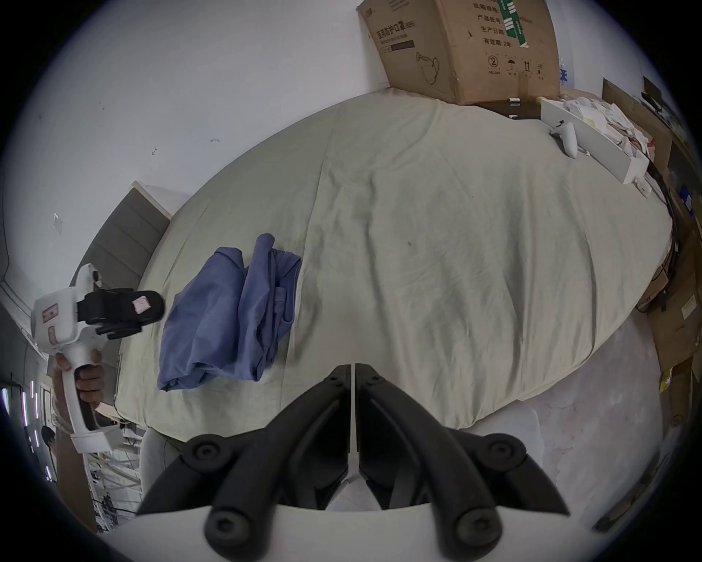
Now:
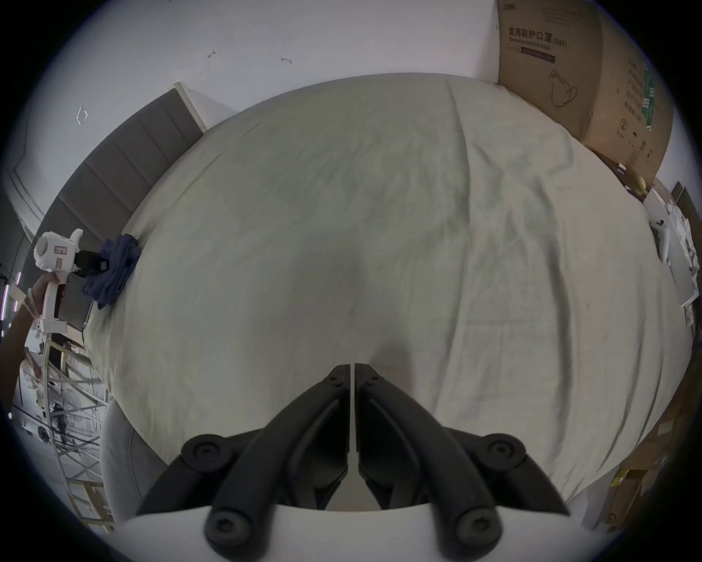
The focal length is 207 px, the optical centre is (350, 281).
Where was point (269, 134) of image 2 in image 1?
[214, 215]
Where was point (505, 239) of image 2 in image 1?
[330, 234]
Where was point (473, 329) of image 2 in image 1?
[306, 293]
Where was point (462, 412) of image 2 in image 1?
[304, 338]
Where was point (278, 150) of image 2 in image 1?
[220, 228]
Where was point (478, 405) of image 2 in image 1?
[313, 332]
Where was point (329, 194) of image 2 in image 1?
[244, 250]
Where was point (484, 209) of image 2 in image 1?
[320, 221]
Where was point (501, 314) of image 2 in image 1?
[322, 278]
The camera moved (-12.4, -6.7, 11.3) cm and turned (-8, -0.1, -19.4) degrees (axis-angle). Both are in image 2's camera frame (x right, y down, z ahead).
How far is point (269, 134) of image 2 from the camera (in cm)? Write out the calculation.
Same point in image 1: (214, 215)
Lens distortion: too large to triangulate
Depth by eye ≈ 34.3 cm
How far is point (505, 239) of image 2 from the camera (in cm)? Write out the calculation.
Same point in image 1: (330, 234)
Lens distortion: too large to triangulate
Depth by eye ≈ 13.8 cm
